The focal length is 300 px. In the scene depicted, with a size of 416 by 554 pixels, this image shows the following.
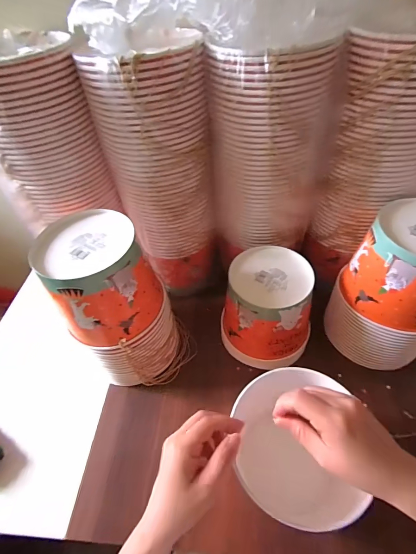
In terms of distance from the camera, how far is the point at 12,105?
14.17 inches

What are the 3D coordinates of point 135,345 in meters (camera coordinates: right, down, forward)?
(-0.107, 0.102, 0.438)

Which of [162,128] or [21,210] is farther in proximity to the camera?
[21,210]

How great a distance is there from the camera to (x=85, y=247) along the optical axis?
389 millimetres

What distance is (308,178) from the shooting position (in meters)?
0.443

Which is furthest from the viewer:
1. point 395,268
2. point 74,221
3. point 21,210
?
point 21,210

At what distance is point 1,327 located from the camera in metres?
0.640

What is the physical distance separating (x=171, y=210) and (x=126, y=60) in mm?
205

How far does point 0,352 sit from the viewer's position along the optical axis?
0.630m

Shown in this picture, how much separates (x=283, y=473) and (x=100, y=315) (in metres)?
0.354

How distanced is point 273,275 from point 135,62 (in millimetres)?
336

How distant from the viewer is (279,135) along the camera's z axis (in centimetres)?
38.0

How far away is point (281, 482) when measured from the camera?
436 millimetres

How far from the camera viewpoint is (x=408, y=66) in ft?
1.055

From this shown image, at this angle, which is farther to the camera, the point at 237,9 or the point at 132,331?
the point at 132,331

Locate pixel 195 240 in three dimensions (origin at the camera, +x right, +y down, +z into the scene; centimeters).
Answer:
(-2.2, -6.6, 53.5)

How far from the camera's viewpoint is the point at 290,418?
0.931 feet

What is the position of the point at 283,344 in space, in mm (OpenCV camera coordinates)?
(125, 111, 487)

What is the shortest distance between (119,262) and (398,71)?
15.15 inches

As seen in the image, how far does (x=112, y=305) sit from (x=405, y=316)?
0.405m

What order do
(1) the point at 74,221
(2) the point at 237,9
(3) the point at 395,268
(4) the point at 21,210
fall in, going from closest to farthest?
(2) the point at 237,9, (3) the point at 395,268, (1) the point at 74,221, (4) the point at 21,210

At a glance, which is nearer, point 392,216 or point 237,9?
point 237,9

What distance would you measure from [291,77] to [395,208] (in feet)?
0.747
